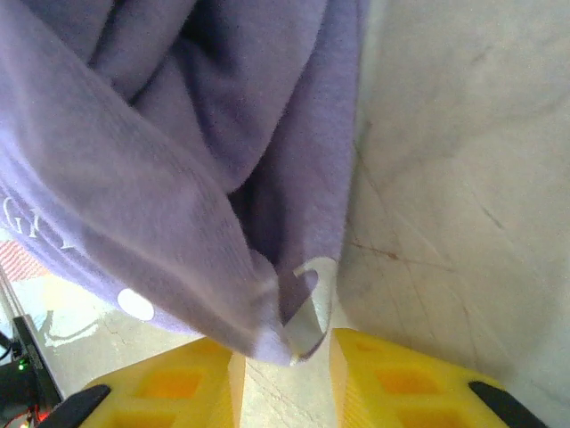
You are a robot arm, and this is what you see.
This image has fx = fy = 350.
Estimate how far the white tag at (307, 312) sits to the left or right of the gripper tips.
0.5 cm to the right
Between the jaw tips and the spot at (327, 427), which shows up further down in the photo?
the spot at (327, 427)
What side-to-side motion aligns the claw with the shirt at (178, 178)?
2.1 cm to the left
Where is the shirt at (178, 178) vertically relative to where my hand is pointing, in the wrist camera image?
4.9 cm up
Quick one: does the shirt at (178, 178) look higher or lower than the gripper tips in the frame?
higher
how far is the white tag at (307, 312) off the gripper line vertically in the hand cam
1.0 cm up
